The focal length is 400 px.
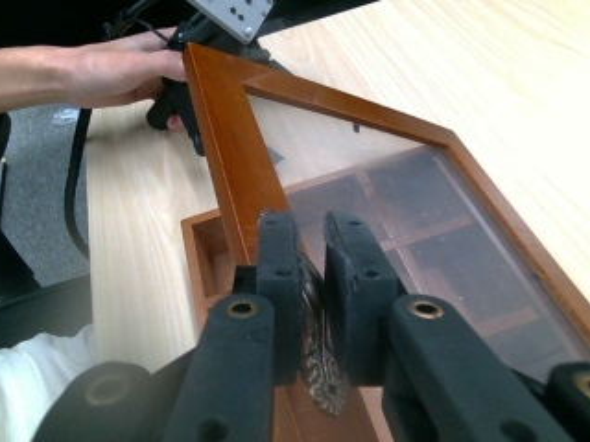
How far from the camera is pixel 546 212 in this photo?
313mm

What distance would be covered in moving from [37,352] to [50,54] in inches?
10.58

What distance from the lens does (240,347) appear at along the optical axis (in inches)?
2.39

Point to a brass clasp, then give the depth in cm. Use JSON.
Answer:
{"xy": [318, 358], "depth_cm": 9.4}

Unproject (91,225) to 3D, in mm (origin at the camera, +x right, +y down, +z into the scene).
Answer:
(-180, 4, 343)

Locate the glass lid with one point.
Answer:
(401, 197)

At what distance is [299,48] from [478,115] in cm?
20.7

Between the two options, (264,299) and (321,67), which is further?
(321,67)

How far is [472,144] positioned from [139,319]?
31.2 centimetres

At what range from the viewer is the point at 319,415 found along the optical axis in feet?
0.31

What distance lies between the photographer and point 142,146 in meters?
0.39

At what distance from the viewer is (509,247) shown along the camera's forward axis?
0.832 ft

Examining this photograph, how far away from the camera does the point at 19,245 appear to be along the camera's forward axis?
113.9cm

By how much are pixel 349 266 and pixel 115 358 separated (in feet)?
0.84

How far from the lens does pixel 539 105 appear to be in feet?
1.23

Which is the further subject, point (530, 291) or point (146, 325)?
point (146, 325)

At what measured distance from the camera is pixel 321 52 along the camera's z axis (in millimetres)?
449

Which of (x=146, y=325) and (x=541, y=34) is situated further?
(x=541, y=34)

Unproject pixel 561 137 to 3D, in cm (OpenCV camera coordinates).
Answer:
(22.7, -7.2, 35.2)
